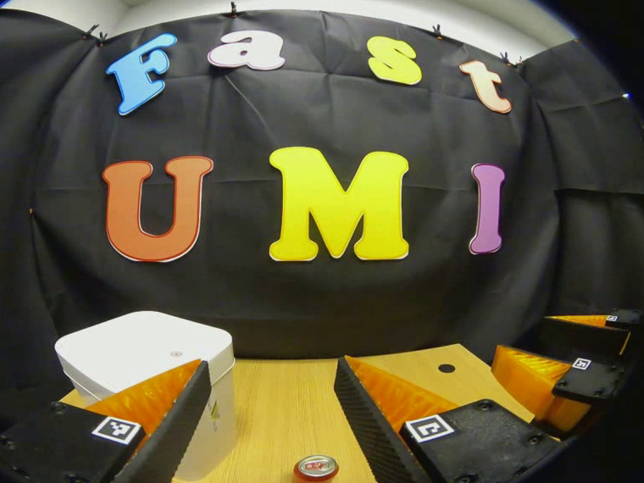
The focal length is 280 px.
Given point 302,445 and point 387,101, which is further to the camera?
point 387,101

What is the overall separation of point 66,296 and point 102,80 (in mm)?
816

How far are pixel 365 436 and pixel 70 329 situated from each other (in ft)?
2.939

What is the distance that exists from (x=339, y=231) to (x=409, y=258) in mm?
200

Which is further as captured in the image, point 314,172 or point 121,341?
point 314,172

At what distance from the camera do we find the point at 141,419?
0.064m

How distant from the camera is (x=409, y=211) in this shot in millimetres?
656

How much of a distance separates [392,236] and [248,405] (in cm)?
55.2

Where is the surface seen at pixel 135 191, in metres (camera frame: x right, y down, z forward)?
(-0.458, -0.148, 0.548)

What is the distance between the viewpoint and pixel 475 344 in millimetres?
744

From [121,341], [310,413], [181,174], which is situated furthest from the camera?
[181,174]

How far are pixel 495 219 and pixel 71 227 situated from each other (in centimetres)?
121.1

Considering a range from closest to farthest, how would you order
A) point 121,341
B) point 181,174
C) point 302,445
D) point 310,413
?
point 121,341 → point 302,445 → point 310,413 → point 181,174

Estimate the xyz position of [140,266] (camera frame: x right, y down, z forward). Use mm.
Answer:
(-437, 67, 548)

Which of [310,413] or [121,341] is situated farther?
[310,413]

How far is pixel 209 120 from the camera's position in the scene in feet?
1.959

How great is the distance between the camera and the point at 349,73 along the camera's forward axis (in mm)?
636

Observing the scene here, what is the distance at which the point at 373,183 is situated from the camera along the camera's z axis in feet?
2.083

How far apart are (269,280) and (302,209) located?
0.200 meters

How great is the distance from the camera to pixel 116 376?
0.172 m

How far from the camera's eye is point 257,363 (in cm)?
65.1

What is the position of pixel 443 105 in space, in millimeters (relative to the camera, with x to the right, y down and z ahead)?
(405, -484, 699)

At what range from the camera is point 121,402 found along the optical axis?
0.070m
